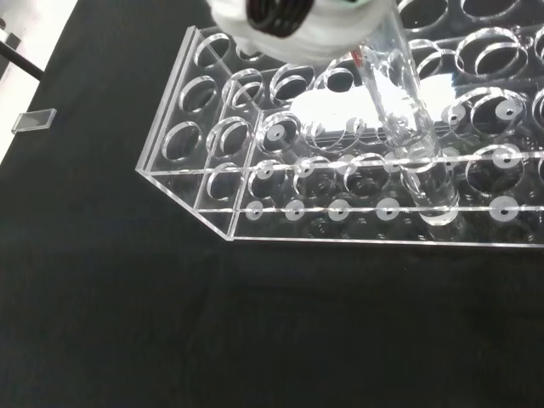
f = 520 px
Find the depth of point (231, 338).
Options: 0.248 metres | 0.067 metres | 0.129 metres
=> 0.248 metres
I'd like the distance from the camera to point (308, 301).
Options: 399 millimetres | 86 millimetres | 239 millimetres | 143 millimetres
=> 239 millimetres
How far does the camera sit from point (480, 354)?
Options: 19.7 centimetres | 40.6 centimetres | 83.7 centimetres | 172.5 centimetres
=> 19.7 centimetres
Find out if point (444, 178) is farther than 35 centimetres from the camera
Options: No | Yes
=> No
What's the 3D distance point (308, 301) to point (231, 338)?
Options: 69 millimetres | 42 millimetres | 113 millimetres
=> 42 millimetres
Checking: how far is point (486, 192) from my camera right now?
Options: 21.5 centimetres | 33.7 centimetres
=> 21.5 centimetres
